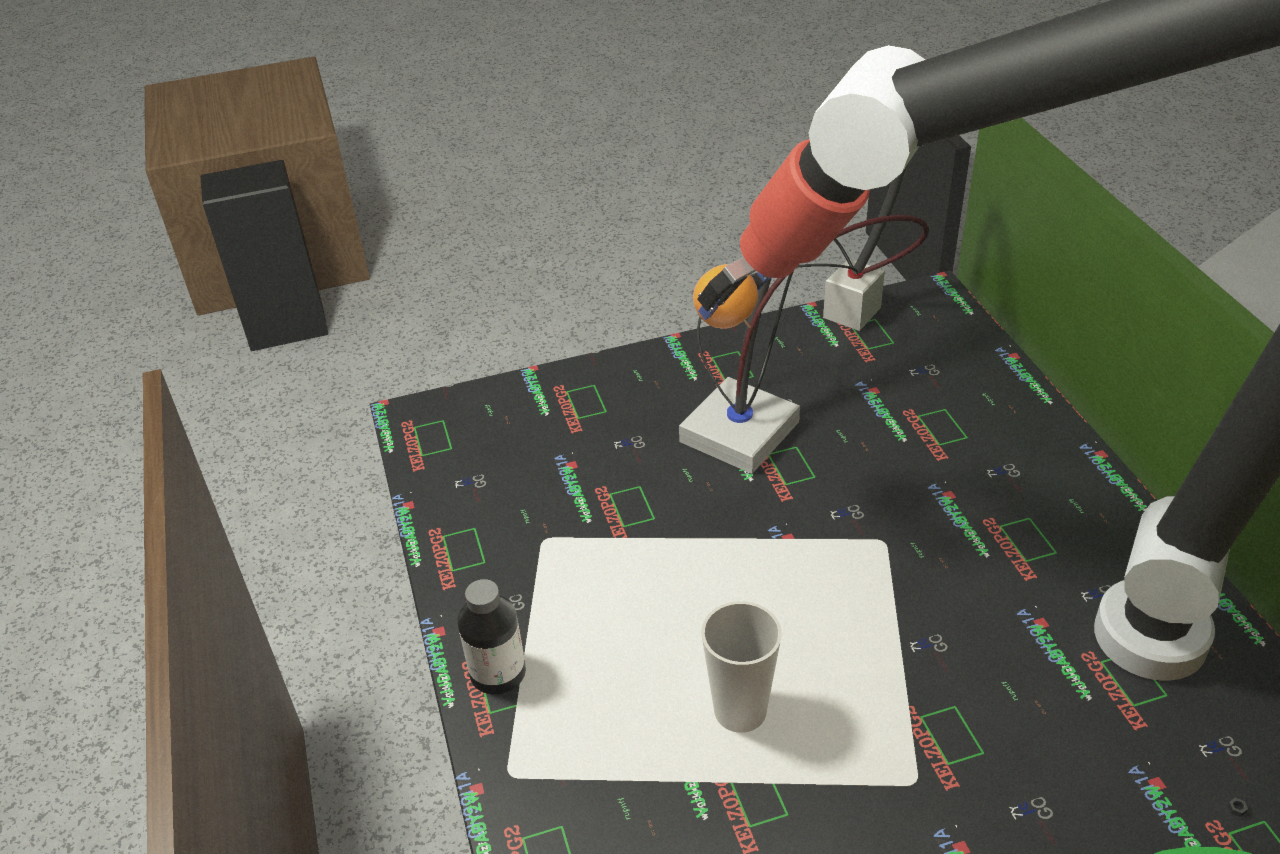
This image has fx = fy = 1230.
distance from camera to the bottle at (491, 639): 111.4 centimetres
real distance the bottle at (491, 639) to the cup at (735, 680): 22.6 centimetres
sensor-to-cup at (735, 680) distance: 105.9 centimetres
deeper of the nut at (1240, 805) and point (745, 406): Point (745, 406)
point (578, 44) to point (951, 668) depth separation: 245.9 centimetres
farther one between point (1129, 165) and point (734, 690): Point (1129, 165)
